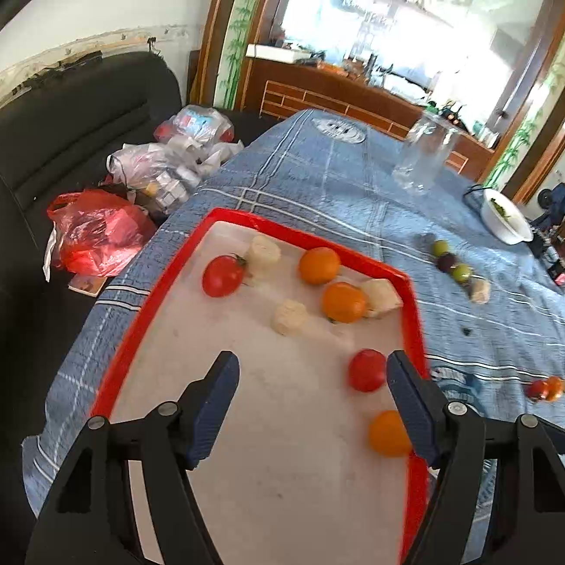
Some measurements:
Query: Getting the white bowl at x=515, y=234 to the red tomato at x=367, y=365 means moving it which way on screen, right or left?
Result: left
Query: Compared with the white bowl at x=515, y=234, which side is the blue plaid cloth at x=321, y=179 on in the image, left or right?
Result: left
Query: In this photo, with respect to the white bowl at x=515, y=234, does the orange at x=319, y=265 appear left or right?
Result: left
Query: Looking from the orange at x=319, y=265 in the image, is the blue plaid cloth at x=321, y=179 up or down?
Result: up
